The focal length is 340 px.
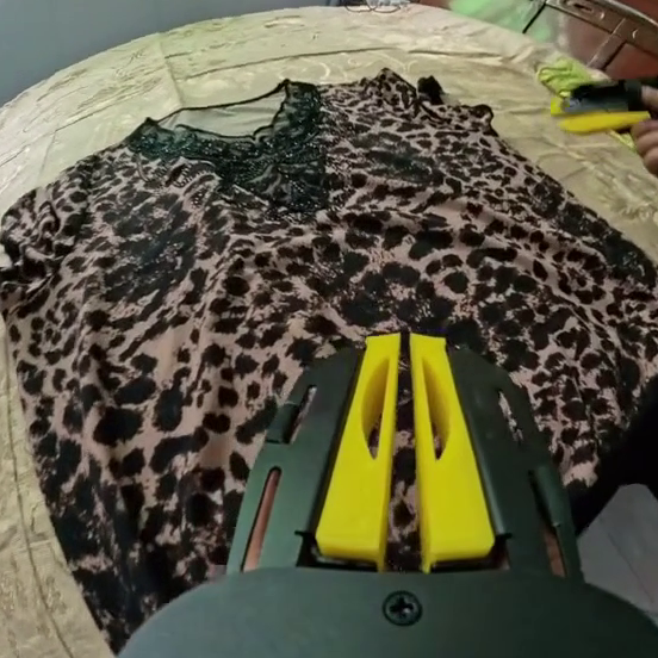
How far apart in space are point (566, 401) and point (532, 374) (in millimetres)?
37

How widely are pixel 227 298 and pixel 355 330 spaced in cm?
11.6

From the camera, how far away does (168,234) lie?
361 mm

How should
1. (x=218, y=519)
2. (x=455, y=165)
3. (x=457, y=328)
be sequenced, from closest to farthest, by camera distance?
(x=218, y=519) → (x=457, y=328) → (x=455, y=165)

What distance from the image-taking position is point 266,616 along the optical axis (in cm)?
4.4

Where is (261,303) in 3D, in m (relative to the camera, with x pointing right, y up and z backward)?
(-0.058, 0.022, -0.289)

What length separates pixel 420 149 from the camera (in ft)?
1.508

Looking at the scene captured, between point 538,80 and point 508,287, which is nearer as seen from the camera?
point 508,287

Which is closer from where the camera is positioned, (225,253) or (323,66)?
(225,253)

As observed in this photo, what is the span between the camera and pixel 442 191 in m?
0.385

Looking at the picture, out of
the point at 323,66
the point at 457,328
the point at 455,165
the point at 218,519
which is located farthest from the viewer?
the point at 323,66

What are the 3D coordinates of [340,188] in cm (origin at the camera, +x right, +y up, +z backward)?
(0.9, 17.3, -39.9)

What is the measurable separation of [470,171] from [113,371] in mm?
492

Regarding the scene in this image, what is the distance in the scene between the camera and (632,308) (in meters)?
0.270

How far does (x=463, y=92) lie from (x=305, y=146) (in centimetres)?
46.5

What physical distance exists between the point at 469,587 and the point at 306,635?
29 mm

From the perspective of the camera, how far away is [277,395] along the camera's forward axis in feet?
0.805

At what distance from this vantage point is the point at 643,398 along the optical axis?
0.716 feet

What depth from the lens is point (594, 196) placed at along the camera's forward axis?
0.416m

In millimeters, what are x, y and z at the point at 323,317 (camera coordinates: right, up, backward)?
(-5, 10, -284)

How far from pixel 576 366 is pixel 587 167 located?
1.623 feet

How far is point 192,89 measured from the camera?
60.4 cm

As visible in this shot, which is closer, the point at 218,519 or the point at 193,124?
the point at 218,519
